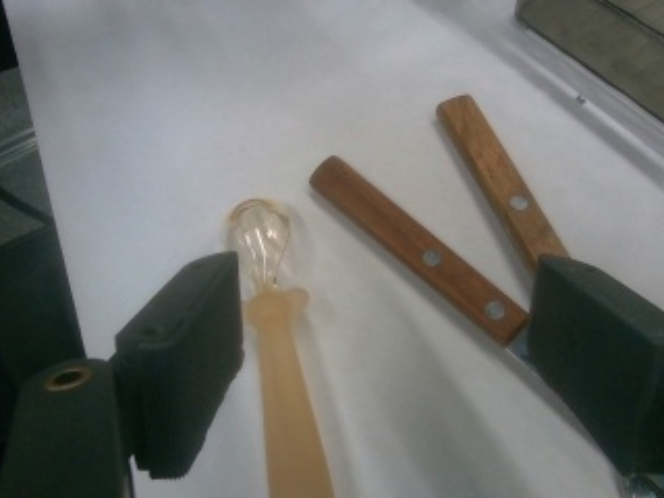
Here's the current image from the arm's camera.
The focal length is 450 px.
<question>So how far is the plastic spoon at column 283, row 397 from pixel column 322, row 303?</question>
<answer>Roughly 1.4 inches</answer>
<question>What's the distance from my viewpoint to pixel column 322, row 303?</question>
<answer>Roughly 6.5 inches</answer>
<question>Please give distance of pixel column 154, row 432 from pixel column 420, row 100.</question>
<answer>Roughly 7.2 inches</answer>
<question>I want to know how far the plastic spoon at column 283, row 397 is from the camera.</question>
<answer>Roughly 5.8 inches</answer>
<question>Can you measure pixel column 63, row 200 to pixel column 295, row 150?</question>
<answer>Roughly 4.3 inches</answer>
<question>Find the distance between pixel column 295, row 150 and the camera.</question>
<answer>Roughly 8.0 inches</answer>
<question>Find the depth of pixel column 154, row 432.</question>
<answer>Roughly 2.7 inches</answer>
